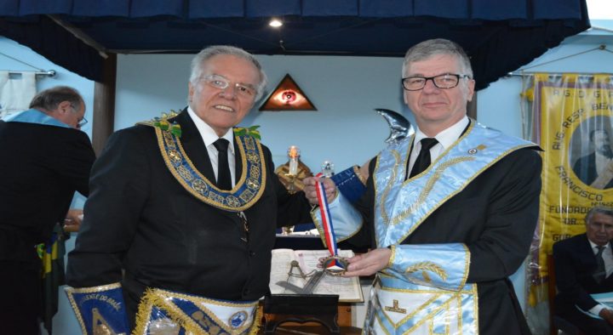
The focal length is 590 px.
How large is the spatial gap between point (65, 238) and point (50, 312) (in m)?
0.49

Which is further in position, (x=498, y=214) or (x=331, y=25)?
(x=331, y=25)

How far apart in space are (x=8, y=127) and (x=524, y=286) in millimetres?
4352

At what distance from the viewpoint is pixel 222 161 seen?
198 centimetres

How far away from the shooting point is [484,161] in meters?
1.85

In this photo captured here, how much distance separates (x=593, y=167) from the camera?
5.31 meters

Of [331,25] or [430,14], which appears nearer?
[430,14]

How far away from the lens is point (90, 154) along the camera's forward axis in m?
3.04

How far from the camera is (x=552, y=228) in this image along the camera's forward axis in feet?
17.2

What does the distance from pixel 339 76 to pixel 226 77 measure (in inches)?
141

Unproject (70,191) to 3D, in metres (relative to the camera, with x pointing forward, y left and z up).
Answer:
(3.08, 1.23, -0.13)

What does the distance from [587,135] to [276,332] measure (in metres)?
3.65

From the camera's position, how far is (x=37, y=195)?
9.59ft

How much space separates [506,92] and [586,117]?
726 mm

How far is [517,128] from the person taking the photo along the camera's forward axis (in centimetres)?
549

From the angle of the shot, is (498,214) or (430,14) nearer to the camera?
(498,214)

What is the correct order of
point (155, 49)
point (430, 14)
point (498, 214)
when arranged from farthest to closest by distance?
point (155, 49) > point (430, 14) > point (498, 214)

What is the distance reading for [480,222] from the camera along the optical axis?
1.82 metres

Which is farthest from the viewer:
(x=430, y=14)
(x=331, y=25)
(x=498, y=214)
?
(x=331, y=25)

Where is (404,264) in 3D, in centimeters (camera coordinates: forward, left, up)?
(173, -29, -28)

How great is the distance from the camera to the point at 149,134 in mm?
1874

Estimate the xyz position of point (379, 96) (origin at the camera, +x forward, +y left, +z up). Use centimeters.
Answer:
(546, -67, 65)

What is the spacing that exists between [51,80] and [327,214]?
14.5 ft
